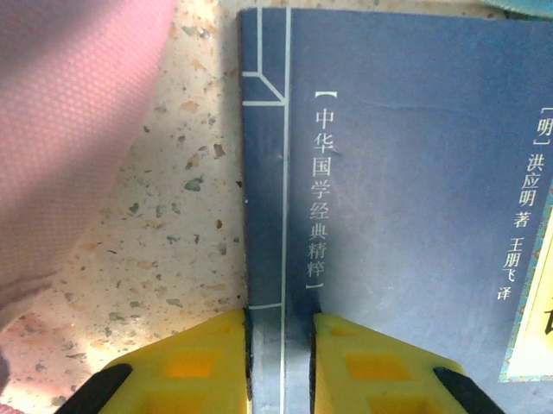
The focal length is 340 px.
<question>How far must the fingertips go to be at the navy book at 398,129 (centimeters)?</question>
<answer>Approx. 6.1 centimeters</answer>
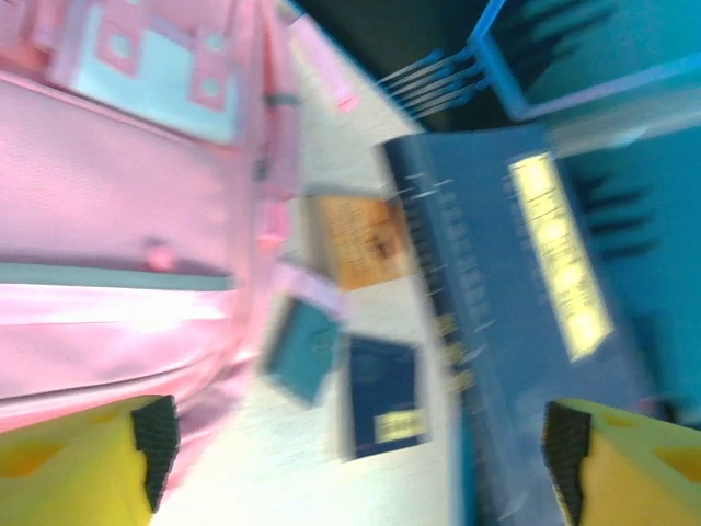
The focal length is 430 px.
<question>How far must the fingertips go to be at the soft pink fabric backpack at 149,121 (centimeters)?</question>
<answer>Approx. 23.5 centimeters</answer>
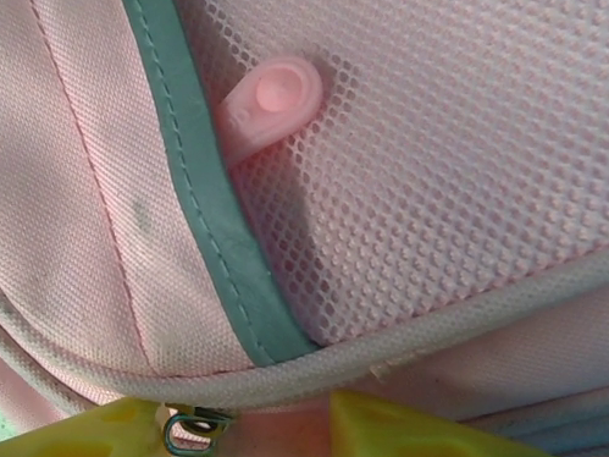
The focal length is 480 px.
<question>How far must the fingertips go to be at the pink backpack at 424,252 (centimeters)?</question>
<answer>Approx. 4.8 centimeters</answer>
